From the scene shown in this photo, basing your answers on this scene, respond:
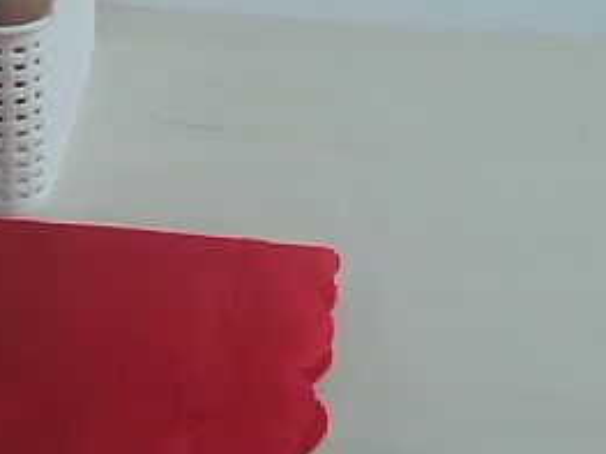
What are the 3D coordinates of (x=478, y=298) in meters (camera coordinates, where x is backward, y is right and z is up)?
(-0.459, 0.071, -0.029)

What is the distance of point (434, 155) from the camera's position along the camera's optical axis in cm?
55.6

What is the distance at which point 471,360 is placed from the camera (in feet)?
1.400

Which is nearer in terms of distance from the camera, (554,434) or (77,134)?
(554,434)

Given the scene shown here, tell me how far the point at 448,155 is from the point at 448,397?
179 mm

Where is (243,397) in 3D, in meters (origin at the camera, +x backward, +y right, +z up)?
(-0.388, -0.020, -0.058)

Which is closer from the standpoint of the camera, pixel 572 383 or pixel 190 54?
pixel 572 383

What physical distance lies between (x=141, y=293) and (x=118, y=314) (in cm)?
1.4

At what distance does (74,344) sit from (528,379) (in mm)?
166

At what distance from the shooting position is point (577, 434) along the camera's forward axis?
39.6cm

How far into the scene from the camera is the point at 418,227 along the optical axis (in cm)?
50.2

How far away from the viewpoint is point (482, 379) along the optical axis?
0.418m

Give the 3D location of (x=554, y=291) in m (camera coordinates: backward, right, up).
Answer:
(-0.466, 0.104, -0.027)

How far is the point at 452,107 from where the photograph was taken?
1.973 feet

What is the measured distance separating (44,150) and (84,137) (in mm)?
65

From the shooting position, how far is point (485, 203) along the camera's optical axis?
0.521m

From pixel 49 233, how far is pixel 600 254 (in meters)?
0.233

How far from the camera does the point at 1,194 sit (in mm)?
484

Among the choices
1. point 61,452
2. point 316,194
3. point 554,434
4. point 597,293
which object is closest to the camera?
point 61,452

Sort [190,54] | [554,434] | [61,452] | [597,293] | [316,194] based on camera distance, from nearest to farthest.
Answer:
1. [61,452]
2. [554,434]
3. [597,293]
4. [316,194]
5. [190,54]

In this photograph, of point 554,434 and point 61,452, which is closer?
point 61,452

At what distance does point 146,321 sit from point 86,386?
3.8 cm

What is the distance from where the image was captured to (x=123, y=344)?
406 millimetres
